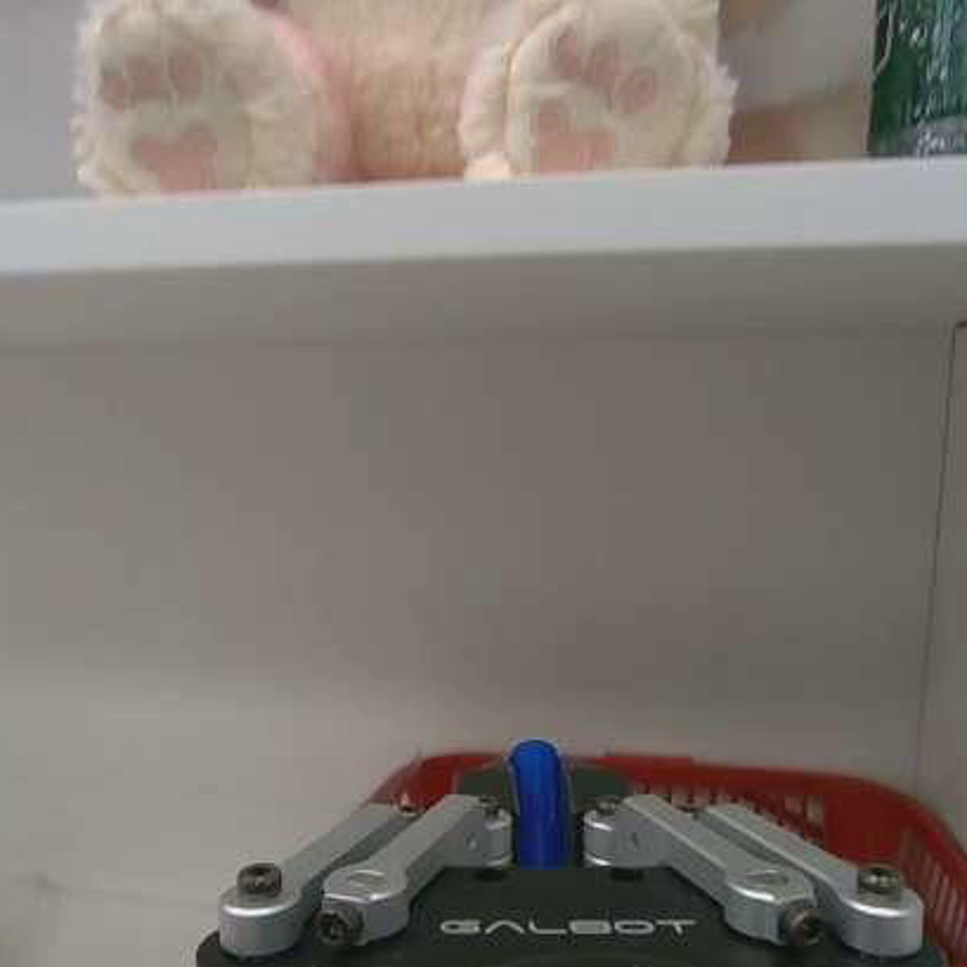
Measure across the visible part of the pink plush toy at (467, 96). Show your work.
True size ≈ 17.6 cm
Edges: (79, 96), (731, 96)
Apparent size = 731 − 79 = 652 px
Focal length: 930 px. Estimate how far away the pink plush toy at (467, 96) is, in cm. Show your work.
Distance = focal length × true size / apparent size = 930 × 17.6 / 652 = 25.1 cm
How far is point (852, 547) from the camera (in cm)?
45.1
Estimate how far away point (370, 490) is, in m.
0.490
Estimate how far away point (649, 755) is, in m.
0.486
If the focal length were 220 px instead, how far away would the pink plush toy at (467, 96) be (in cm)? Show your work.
Distance = focal length × true size / apparent size = 220 × 17.6 / 652 = 5.9 cm
